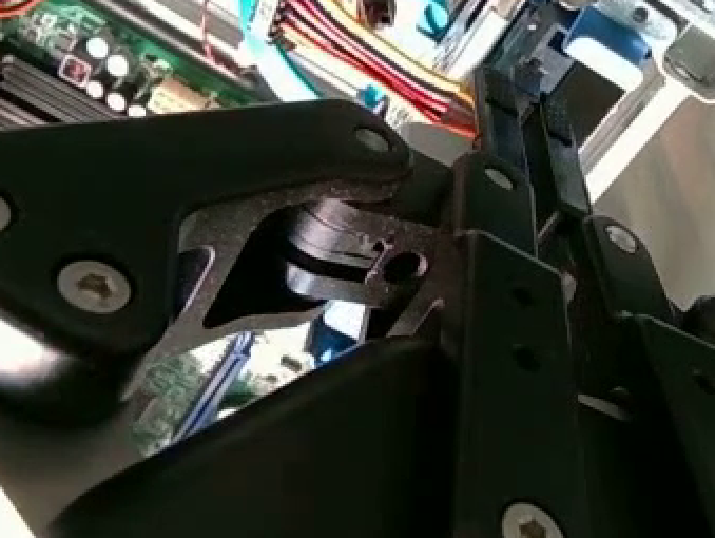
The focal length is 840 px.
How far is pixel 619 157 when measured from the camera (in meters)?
0.179

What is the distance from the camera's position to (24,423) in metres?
0.074

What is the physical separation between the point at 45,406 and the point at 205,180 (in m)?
0.029

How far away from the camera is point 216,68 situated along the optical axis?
13.33 inches

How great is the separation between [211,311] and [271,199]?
20mm

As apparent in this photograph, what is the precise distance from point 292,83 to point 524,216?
2.69 inches

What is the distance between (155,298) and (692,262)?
0.674 feet

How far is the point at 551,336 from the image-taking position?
8.9 cm

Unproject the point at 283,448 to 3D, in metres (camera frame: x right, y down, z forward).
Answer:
(-0.006, 0.015, 0.074)

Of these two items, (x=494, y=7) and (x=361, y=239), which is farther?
(x=494, y=7)

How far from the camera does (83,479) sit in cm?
7.2

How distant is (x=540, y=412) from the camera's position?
0.079 m

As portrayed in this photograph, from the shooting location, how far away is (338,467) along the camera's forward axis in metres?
0.074

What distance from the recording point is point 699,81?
0.169 m

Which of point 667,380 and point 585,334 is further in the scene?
point 585,334

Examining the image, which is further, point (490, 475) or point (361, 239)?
point (361, 239)

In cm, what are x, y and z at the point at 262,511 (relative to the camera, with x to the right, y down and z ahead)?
(-0.7, 1.9, 6.8)

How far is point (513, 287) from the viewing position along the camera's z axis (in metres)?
0.094

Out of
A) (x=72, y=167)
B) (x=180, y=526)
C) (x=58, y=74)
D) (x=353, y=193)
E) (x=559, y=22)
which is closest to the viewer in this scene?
(x=180, y=526)

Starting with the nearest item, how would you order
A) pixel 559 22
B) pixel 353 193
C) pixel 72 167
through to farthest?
pixel 72 167 → pixel 353 193 → pixel 559 22

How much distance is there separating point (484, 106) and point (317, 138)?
0.171 ft

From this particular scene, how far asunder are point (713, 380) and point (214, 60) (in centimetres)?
27.9

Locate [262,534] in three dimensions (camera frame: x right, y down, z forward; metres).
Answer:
(-0.007, 0.020, 0.066)
